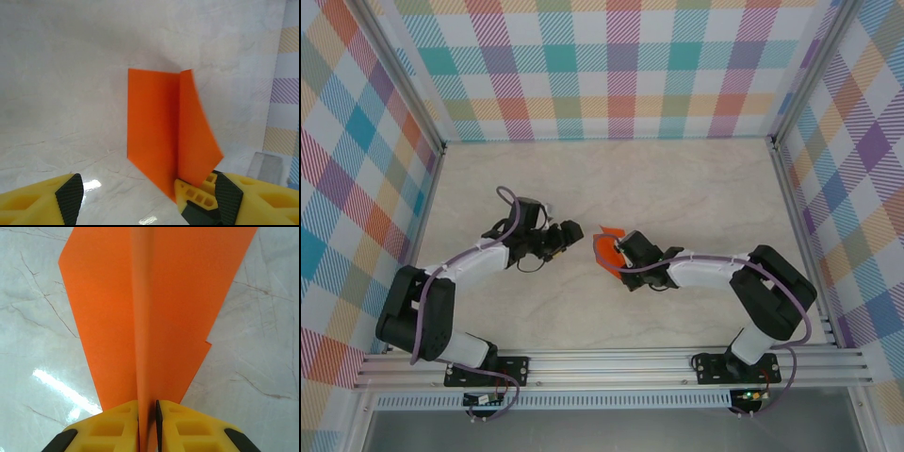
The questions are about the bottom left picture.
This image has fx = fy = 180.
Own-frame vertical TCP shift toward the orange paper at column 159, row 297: Up
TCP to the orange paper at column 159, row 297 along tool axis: 3 cm
